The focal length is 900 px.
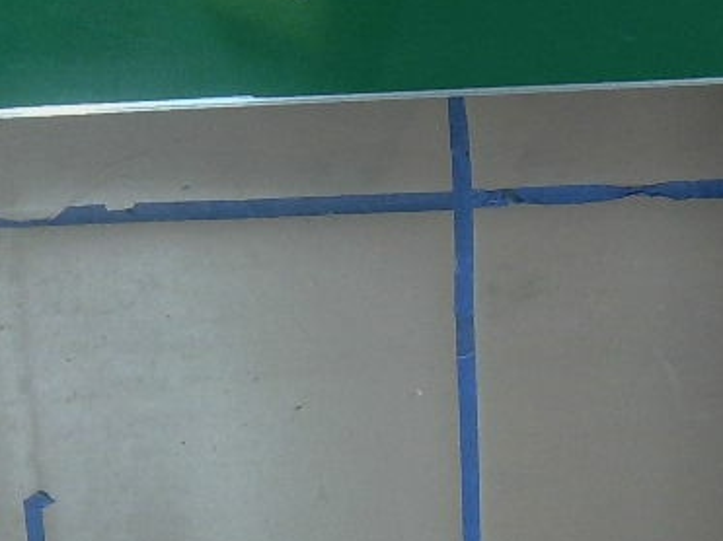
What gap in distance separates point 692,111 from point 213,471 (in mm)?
326

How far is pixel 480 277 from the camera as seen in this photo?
485 mm

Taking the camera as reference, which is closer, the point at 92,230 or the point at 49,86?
the point at 49,86

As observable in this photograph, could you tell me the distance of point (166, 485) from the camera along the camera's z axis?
0.512 m

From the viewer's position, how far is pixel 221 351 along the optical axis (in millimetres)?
502

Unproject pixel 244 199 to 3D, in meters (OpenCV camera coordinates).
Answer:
(-0.062, -0.038, 0.494)

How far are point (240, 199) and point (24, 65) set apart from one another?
4.82 inches

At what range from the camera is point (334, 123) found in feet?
1.593

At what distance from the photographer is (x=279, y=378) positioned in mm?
500

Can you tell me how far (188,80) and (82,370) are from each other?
0.608 feet

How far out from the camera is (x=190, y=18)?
1.364 ft

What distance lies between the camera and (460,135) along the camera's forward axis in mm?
480

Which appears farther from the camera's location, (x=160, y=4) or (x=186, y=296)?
(x=186, y=296)

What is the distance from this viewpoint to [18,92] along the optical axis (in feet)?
1.397

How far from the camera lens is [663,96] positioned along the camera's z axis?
468mm

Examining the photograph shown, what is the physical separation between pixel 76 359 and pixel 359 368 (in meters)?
0.156

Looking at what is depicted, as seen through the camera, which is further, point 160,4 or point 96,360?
point 96,360

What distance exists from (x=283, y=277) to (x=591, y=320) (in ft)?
0.554

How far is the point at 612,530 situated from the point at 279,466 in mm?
191

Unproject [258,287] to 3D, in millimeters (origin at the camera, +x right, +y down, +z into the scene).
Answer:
(-56, 9, 497)

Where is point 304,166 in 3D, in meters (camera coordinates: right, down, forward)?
(-0.030, -0.055, 0.489)
